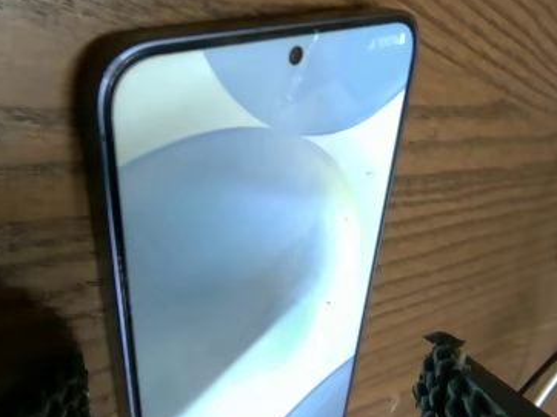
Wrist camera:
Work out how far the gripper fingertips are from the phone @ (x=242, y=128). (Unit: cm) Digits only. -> 4.7
